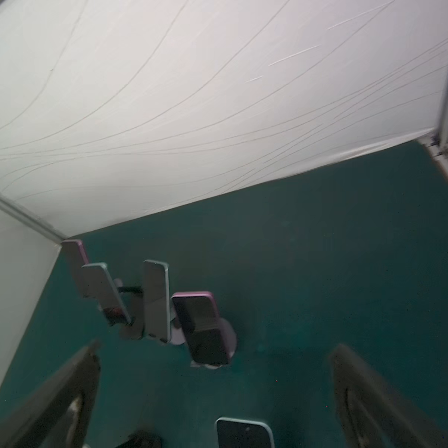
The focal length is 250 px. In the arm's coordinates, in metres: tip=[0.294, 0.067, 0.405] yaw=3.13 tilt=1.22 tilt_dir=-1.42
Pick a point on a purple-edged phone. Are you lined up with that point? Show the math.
Purple-edged phone: pixel (196, 307)
Going straight down, the gripper lands at: (326, 426)
Error right in the picture ≈ -0.138 m
Error up in the picture ≈ 0.133 m
Picture right, in the arm's axes = (cos(yaw), sin(yaw)) = (cos(3.13), sin(3.13)) = (-1.000, 0.012)
Picture up, in the arm's axes = (-sin(yaw), cos(yaw)) = (-0.012, -1.000)
Move = error right * picture right + error up * picture up = -0.138 * (-1.000, 0.012) + 0.133 * (-0.012, -1.000) = (0.136, -0.135) m
New position = tip + move = (0.294, 0.067) + (0.136, -0.135) = (0.430, -0.068) m
Length of the move = sqrt(0.136^2 + (-0.135)^2) = 0.192 m
Lined up (within 0.02 m)? 0.192 >= 0.02, so no
